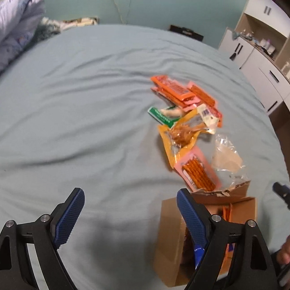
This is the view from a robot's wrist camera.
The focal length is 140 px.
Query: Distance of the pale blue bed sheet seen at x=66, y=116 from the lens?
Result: 236 millimeters
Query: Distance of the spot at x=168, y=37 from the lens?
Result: 584 millimeters
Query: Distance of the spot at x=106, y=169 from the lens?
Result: 208 millimeters
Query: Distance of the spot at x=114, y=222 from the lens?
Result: 173 millimeters
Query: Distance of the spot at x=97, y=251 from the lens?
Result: 145 millimeters
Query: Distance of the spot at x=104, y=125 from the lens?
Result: 244 millimeters
